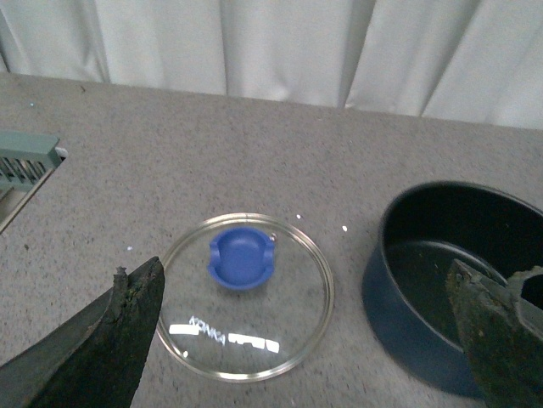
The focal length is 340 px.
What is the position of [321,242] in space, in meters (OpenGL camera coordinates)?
(0.054, -0.035, -0.363)

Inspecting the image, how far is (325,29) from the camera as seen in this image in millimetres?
462

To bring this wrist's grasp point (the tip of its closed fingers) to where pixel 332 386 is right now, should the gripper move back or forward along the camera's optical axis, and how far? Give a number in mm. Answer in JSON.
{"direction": "forward", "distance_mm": 164}

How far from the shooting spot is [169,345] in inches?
10.90

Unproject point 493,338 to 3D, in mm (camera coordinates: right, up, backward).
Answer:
(53, -31, -80)

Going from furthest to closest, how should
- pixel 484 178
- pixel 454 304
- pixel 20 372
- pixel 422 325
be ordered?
pixel 484 178 > pixel 422 325 > pixel 454 304 > pixel 20 372

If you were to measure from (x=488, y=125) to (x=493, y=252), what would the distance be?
30.2 cm

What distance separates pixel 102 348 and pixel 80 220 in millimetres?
348

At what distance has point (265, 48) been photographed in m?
0.500

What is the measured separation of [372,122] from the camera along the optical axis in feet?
1.718

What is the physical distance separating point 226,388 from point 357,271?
0.536ft

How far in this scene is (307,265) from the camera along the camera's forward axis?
1.115 feet

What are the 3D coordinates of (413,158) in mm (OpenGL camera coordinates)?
(198, 71, -469)

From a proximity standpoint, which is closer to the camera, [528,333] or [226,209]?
[528,333]

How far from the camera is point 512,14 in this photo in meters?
0.414

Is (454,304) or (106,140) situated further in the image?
(106,140)

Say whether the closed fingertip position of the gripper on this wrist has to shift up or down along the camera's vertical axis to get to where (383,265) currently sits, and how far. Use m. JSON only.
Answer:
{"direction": "down", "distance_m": 0.024}

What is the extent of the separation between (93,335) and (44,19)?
617mm

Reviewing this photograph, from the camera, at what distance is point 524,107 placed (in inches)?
20.12

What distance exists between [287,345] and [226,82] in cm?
42.7

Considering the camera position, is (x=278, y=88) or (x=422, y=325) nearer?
(x=422, y=325)

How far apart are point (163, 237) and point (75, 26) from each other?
0.394 meters

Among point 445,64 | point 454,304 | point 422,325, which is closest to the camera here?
point 454,304

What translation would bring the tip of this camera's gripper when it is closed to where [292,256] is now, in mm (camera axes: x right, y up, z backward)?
(11, -29, -244)

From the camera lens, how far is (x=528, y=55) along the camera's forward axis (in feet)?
1.513

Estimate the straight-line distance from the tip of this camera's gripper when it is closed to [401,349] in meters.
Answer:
0.203

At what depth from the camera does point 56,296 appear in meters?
0.309
